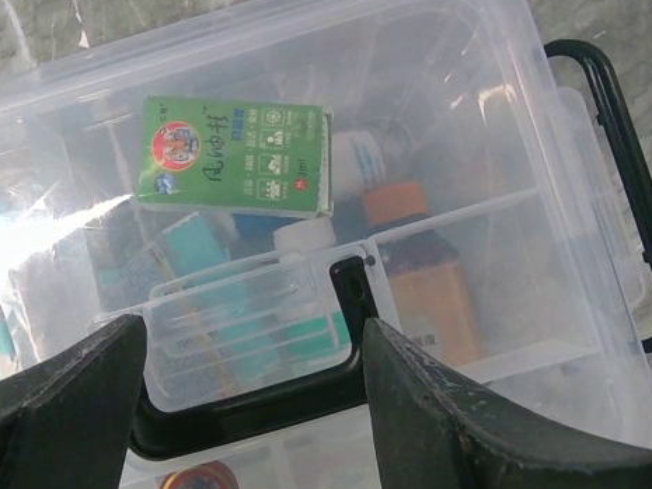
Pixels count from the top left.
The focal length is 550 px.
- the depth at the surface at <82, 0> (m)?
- Approx. 0.295 metres
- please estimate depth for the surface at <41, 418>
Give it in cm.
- Approx. 8.1 centimetres
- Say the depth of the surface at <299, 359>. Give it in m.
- Approx. 0.154 metres
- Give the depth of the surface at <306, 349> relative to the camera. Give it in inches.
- Approx. 6.1 inches
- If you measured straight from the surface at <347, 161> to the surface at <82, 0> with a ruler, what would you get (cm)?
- Approx. 21.9 centimetres
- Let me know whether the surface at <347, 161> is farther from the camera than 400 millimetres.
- No
